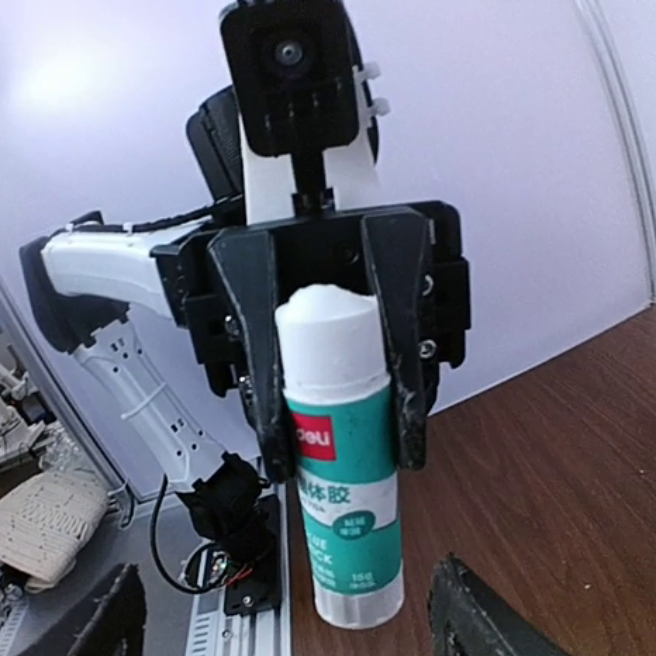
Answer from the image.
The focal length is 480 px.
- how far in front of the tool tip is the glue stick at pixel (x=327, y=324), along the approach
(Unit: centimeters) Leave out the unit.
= 1.8
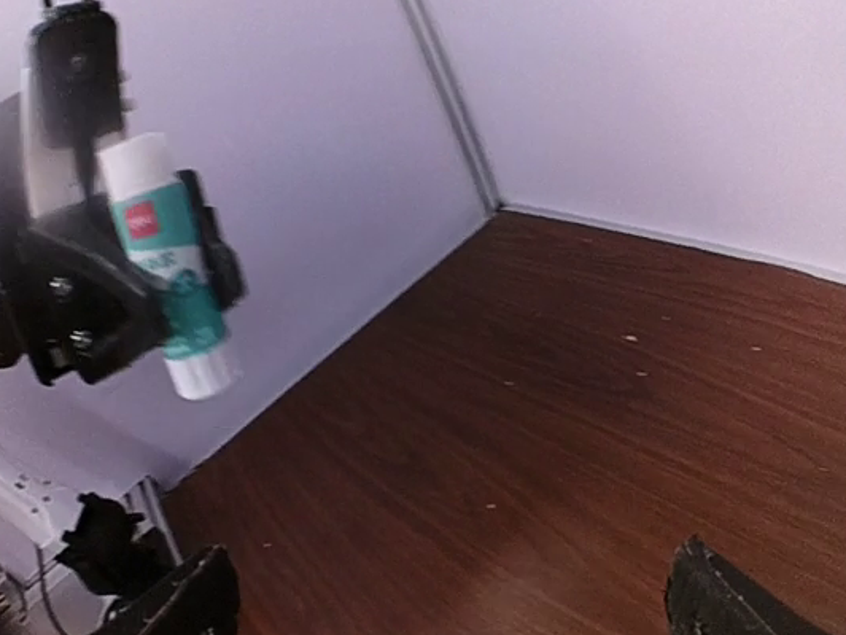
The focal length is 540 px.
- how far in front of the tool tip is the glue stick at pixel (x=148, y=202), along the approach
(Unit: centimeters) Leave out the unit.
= 7.4
